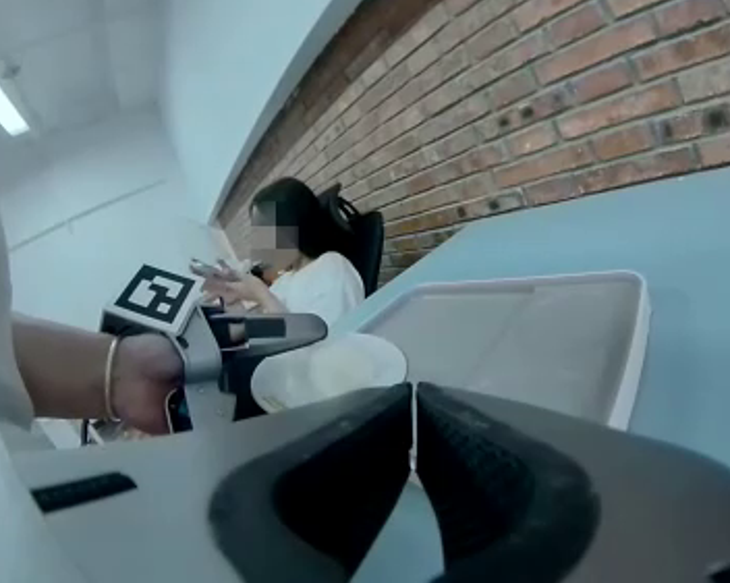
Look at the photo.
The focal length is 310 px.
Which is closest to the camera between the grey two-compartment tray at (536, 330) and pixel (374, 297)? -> The grey two-compartment tray at (536, 330).
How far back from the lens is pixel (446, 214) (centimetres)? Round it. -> 86 centimetres.
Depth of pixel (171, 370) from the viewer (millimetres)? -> 233 millimetres.
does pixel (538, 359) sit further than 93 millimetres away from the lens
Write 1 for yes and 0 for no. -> 1
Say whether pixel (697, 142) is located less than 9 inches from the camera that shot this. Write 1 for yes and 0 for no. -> 0
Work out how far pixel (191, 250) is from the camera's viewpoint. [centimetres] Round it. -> 335 centimetres.
